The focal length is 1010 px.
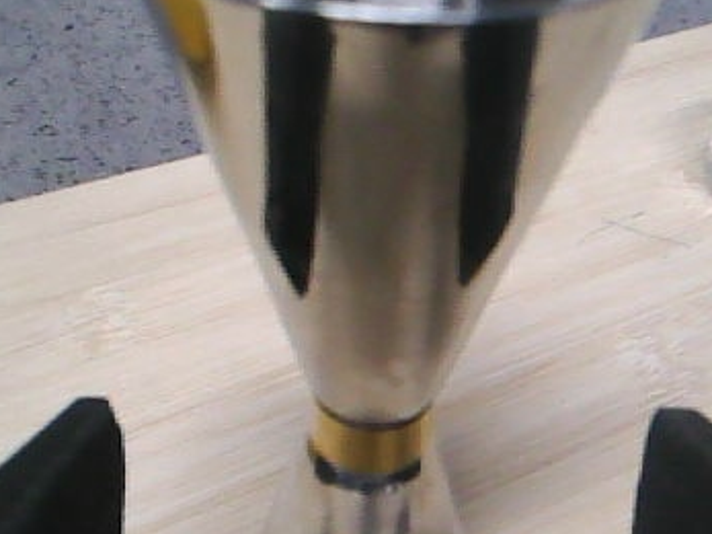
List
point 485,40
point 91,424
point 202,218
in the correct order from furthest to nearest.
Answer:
1. point 202,218
2. point 91,424
3. point 485,40

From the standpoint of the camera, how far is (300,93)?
6.9cm

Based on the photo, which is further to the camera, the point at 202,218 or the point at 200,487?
the point at 202,218

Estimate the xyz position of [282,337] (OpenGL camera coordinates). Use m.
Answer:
(-0.015, -0.014, -0.205)

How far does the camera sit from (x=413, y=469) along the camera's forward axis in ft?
0.389

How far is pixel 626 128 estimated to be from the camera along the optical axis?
0.267m

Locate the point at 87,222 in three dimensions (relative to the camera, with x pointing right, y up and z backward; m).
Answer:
(-0.060, 0.010, -0.230)

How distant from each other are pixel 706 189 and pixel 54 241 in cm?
15.4

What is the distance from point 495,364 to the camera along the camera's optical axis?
20.0cm

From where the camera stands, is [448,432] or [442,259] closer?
[442,259]

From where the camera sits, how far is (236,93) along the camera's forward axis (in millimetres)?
73

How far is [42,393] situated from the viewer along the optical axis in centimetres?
19.2

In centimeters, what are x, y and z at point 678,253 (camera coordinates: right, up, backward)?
(7.3, 0.3, -22.7)

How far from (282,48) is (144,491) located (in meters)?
0.125

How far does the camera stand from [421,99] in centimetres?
6.7

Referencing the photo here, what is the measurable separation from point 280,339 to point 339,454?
3.54 inches

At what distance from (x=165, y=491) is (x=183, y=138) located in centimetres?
13.6

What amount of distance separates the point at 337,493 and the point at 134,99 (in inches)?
8.28

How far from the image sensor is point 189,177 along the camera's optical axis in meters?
0.245

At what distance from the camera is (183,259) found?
22.2cm

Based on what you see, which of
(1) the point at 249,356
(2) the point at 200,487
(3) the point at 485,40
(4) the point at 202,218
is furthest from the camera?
(4) the point at 202,218

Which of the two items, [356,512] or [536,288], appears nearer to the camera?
[356,512]
